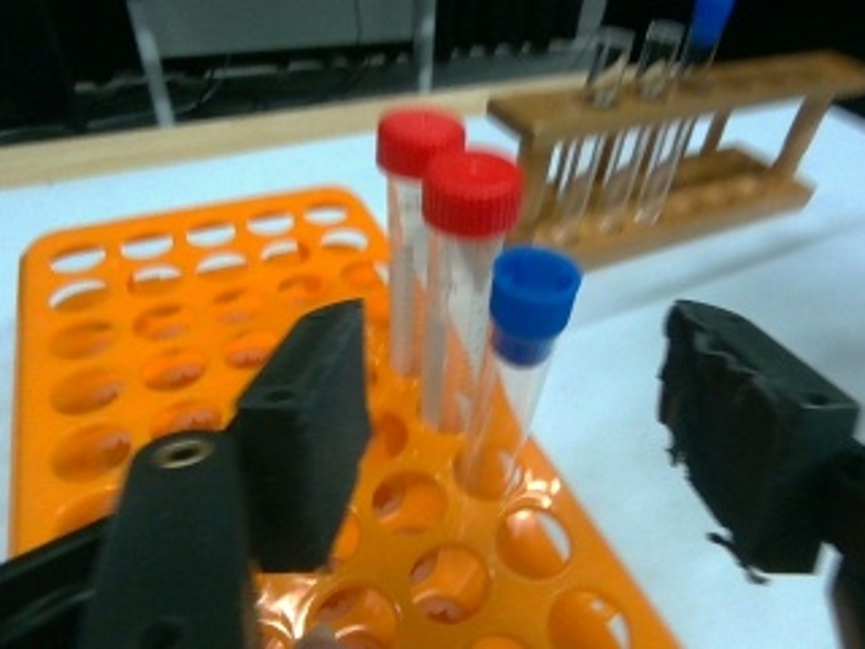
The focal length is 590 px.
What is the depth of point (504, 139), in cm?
41.9
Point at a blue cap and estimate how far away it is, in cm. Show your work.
Pixel: (536, 271)
Endpoints: (535, 247), (535, 342)
Size in pixels = 342 − 247 = 95 px
Physical size ≈ 1.8 cm
Depth = focal length × physical size ÷ size in pixels = 590 × 1.8 ÷ 95 = 11.2 cm
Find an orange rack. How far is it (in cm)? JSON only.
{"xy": [166, 296], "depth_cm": 19.4}
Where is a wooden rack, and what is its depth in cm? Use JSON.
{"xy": [731, 187], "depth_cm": 36.4}
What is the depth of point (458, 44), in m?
2.336
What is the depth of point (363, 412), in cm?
9.8
